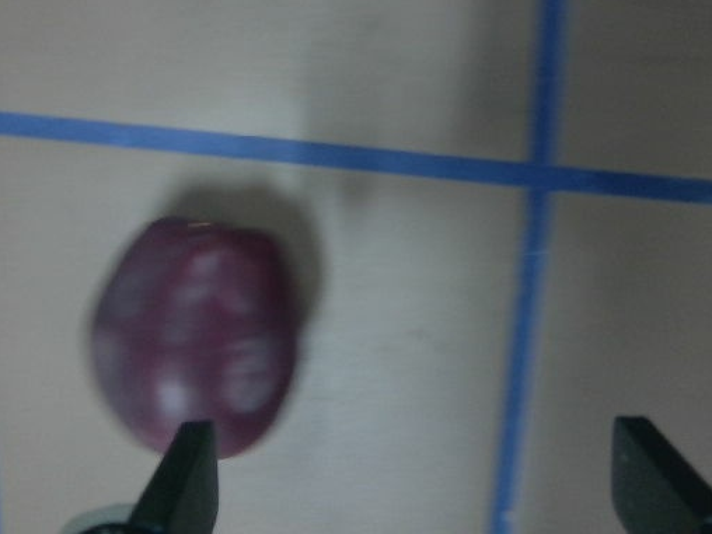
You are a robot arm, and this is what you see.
how far left or right do the fingers have to go to be in line with the maroon apple @ <195, 317>
(Unit: centimetres) Roughly is fine. Leave out the unit. Count right as positive.
=> -7
the depth at the maroon apple @ <195, 317>, in centimetres? Roughly is fine. Leave out the unit.
=> 23
